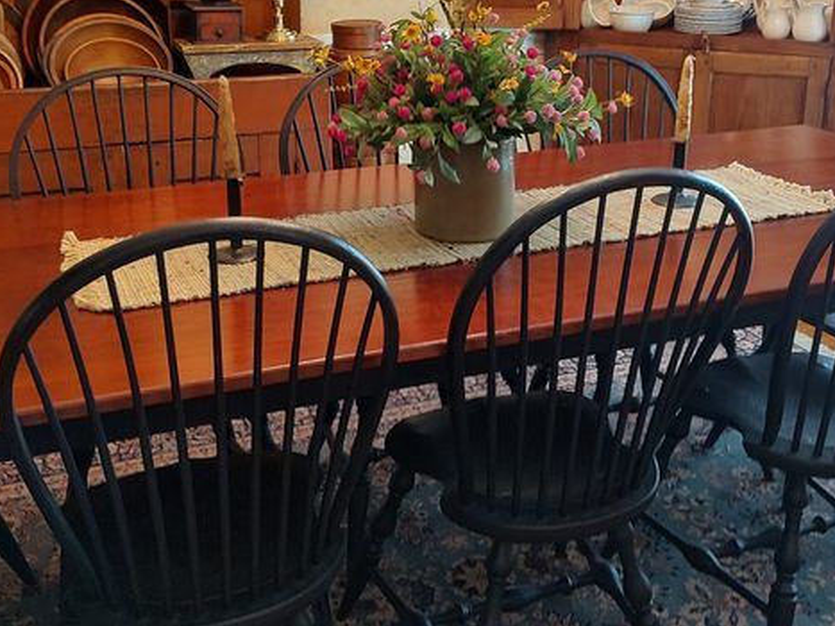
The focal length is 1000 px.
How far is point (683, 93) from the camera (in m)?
1.955
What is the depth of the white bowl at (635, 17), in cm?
402.0
